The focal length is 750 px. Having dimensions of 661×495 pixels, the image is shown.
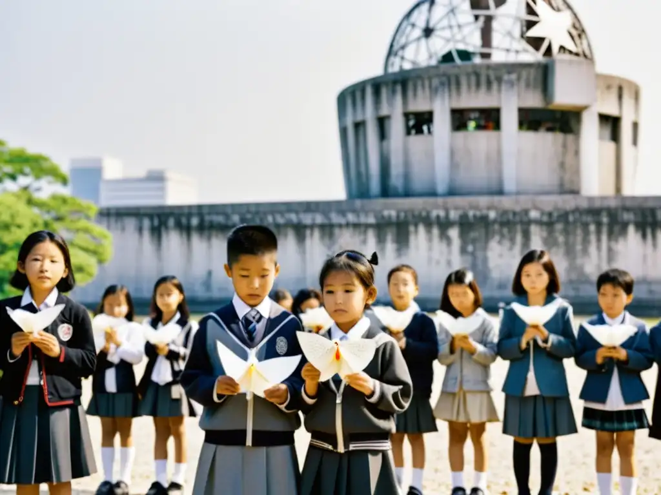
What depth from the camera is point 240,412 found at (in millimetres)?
3309

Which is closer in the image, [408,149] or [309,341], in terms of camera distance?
[309,341]

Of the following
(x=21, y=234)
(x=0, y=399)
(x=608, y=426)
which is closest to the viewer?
(x=0, y=399)

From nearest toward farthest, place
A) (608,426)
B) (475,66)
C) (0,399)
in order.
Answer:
(0,399) < (608,426) < (475,66)

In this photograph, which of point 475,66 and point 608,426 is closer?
point 608,426

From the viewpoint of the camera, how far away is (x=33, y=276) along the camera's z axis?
3865mm

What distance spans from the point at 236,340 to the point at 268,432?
429mm

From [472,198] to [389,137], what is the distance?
458 centimetres

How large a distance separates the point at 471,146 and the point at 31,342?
67.6 feet

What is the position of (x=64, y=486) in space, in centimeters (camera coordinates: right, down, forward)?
(-137, 124, 388)

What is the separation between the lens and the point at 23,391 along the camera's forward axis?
3805mm

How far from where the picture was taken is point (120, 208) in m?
23.5

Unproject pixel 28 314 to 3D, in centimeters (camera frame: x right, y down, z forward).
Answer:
(-148, 33, 366)

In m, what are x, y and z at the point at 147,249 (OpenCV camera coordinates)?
(-5.68, 0.05, 23.28)

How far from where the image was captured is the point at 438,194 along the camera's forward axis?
23.5 m

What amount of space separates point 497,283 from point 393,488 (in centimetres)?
1800

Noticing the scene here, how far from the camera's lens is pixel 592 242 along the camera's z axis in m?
20.5

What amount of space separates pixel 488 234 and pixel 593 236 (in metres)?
2.81

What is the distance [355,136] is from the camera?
2592 cm

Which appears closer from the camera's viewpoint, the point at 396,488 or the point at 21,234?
the point at 396,488

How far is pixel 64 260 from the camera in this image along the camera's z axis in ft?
13.1

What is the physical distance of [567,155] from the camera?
23281mm

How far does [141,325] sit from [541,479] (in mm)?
3112
